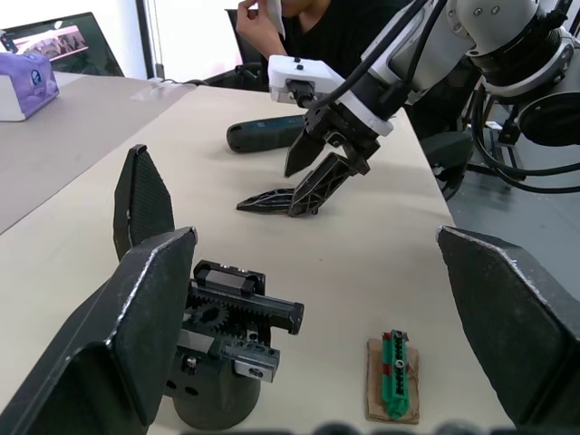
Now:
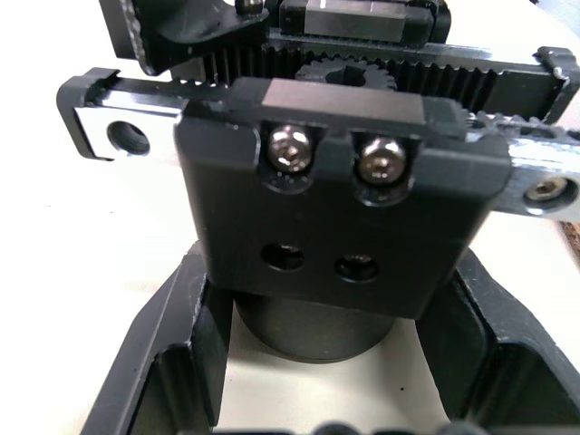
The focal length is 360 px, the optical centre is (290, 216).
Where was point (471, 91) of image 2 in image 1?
[262, 326]
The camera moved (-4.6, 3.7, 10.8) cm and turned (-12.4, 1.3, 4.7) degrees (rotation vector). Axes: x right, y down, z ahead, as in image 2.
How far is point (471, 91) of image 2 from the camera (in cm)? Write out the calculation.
Same point in image 1: (262, 326)
Lens distortion: small
Without the rotation = (262, 326) rotated by (12.4, -1.3, -4.7) degrees = (261, 247)
Shift in x = 261 - 471 = -210 px
Pixels from centre = 261 - 290 = -29 px
Depth = (focal length · move right - pixels from centre · move ahead) / shift = (360 · (-4.6) - (-29) · 10.8) / (-210) = (-1656 - (-313.2)) / (-210) = -1342.8 / (-210) = 6.4 cm
